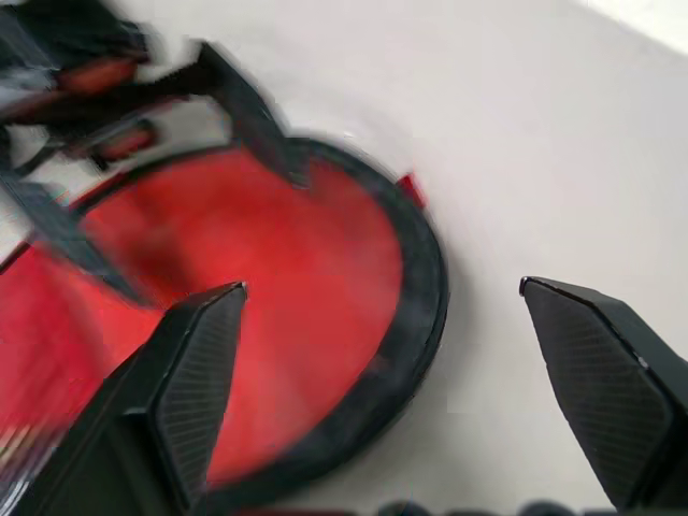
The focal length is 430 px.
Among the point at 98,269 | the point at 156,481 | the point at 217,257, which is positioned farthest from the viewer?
the point at 217,257

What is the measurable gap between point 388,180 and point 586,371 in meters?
0.16

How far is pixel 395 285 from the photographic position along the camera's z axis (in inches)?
7.66

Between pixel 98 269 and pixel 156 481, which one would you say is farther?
pixel 98 269

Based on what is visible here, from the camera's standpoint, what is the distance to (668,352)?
6.5 cm

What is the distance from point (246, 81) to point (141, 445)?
0.15 meters

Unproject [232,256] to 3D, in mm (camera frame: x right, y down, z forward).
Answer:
(-52, -1, 208)

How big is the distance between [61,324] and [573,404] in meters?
0.20

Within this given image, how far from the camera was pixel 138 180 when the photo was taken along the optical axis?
226 mm

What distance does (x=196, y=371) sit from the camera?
71mm

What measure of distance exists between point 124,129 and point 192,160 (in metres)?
0.06

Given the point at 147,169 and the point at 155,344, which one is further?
the point at 147,169

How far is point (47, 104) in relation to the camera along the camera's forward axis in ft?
0.47

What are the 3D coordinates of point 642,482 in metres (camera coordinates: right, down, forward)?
(0.046, 0.034, 0.063)

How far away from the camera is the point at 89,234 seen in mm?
147

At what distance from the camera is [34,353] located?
18.0 centimetres

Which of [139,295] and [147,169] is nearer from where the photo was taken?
[139,295]

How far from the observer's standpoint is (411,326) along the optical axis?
0.18 m

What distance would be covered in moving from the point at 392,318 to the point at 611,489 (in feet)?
0.39

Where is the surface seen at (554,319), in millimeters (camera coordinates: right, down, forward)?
(46, 13, 89)

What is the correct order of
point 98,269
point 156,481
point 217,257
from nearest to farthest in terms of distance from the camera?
point 156,481 → point 98,269 → point 217,257

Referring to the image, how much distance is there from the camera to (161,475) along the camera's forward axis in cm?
6.3

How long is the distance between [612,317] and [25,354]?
21.3 cm
